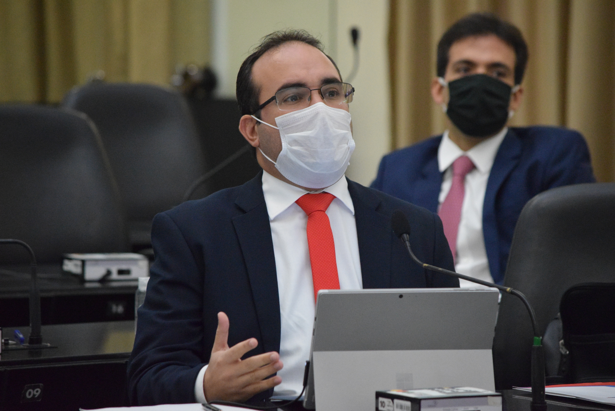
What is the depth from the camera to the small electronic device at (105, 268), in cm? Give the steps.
Edge pixels: (62, 267), (148, 265)
True span parallel to the image plane: about 17.5 cm
Span in the image = sqrt((148 - 62)^2 + (267 - 265)^2) = 86 px
Focal length: about 4340 px
Depth = focal length * true span / span in the image = 4340 * 17.5 / 86 = 883.1 cm
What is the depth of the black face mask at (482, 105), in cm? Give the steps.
Edge pixels: (447, 105), (509, 105)
True span parallel to the image plane: about 12.1 cm
Span in the image = 509 - 447 = 62 px
Depth = focal length * true span / span in the image = 4340 * 12.1 / 62 = 847.0 cm
